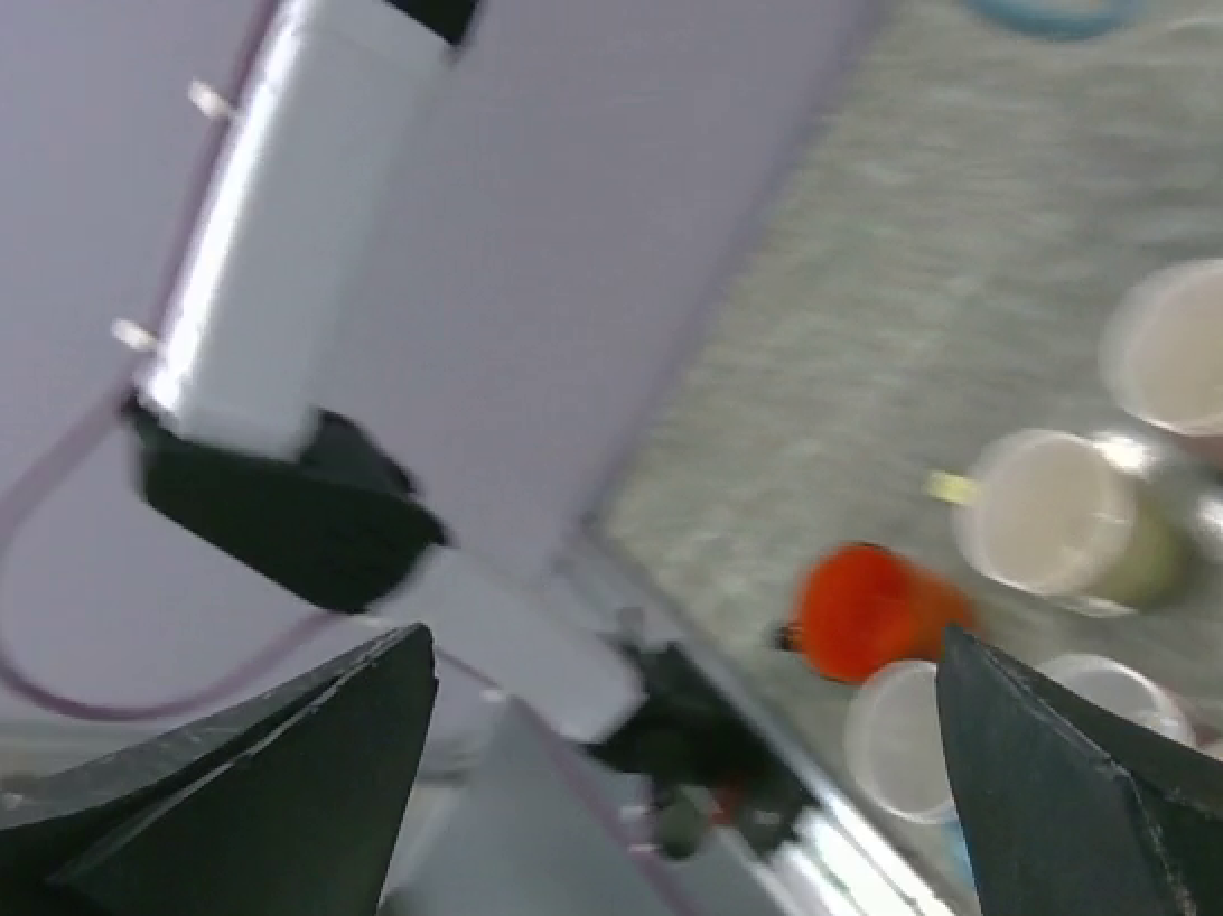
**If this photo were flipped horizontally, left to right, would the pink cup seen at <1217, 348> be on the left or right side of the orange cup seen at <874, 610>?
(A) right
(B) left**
B

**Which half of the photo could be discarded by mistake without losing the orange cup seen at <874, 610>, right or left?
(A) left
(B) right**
A

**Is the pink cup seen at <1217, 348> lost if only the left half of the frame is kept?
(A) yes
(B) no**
A

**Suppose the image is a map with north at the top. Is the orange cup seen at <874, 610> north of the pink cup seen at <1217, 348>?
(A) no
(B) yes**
A

